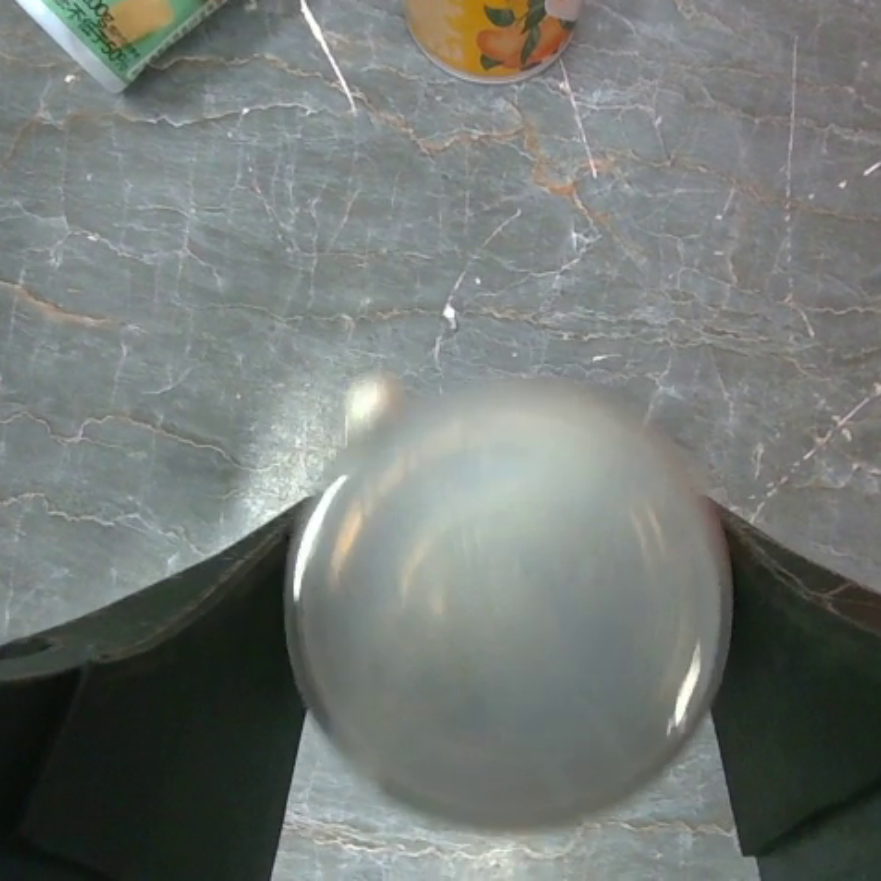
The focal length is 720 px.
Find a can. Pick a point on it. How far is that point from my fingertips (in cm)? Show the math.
Where the fingertips would meet: at (506, 521), depth ~ 14.9 cm
Can: at (488, 39), depth ~ 23.2 cm
Ahead = object depth - fingertip depth = 23.2 - 14.9 = 8.3 cm
Right of the fingertips ~ -0.7 cm
Down from the fingertips ~ -14.6 cm
Total distance = sqrt(ahead**2 + right**2 + down**2) = sqrt(8.3**2 + (-0.7)**2 + (-14.6)**2) = 16.8 cm
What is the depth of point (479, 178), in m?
0.257
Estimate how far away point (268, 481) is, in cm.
24.6
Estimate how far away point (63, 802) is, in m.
0.063
